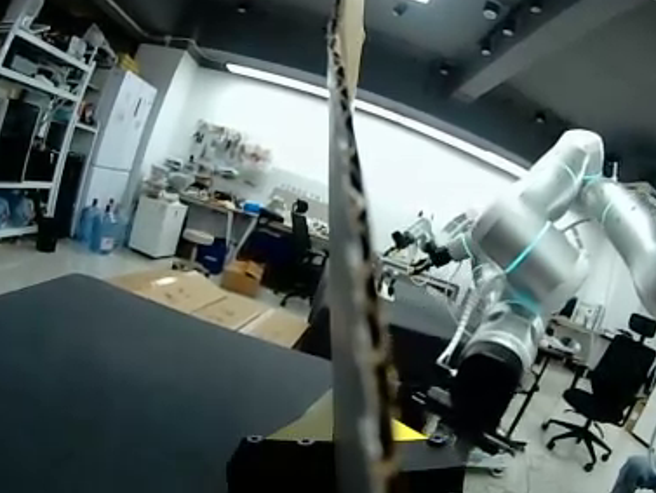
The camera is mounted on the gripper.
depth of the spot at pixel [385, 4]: 326.0cm
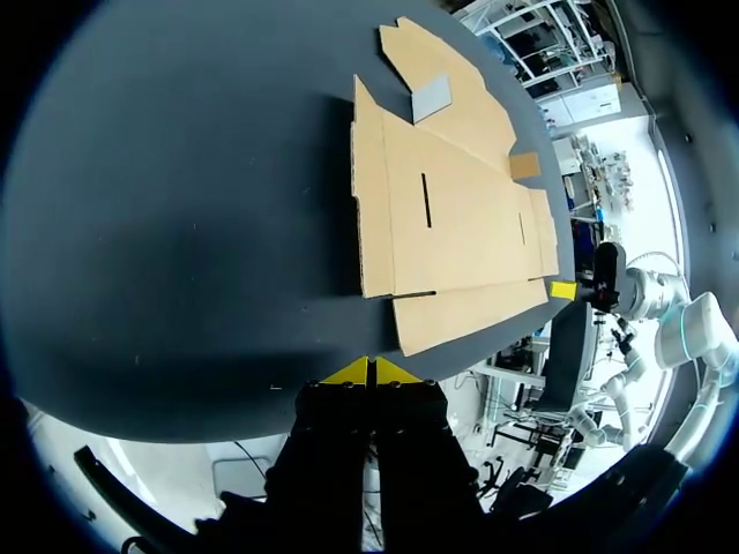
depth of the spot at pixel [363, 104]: 12.1cm
